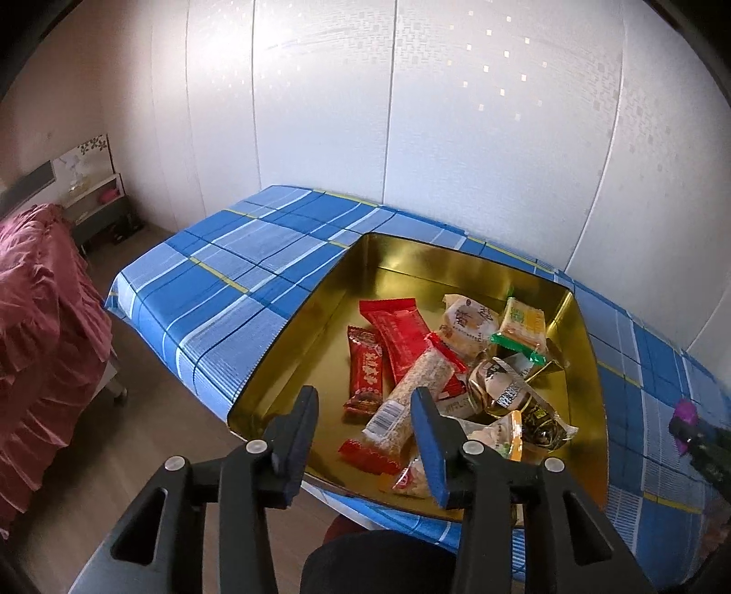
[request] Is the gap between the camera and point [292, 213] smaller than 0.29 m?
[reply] No.
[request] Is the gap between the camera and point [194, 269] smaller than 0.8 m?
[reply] Yes.
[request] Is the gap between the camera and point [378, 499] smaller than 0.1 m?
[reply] No.
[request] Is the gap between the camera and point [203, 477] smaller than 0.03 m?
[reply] No.
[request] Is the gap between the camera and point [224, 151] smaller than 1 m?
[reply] Yes.
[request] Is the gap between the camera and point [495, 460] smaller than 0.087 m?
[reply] Yes.
